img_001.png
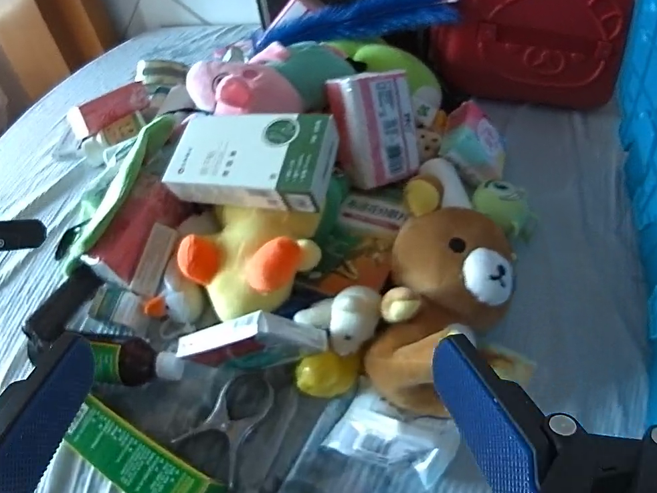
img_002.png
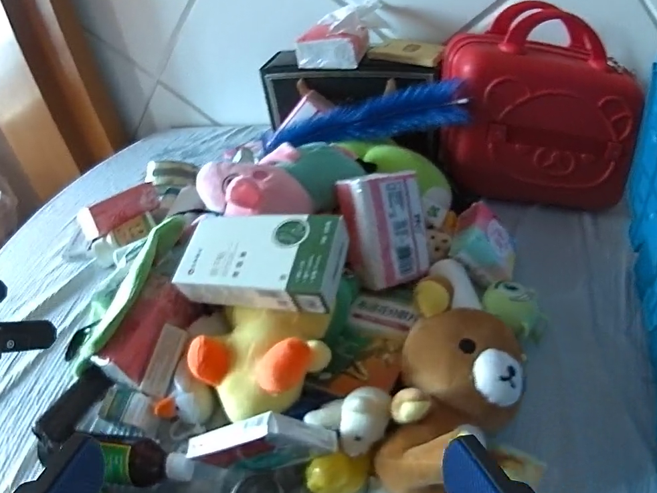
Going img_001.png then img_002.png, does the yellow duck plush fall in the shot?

yes

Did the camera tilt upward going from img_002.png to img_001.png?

no

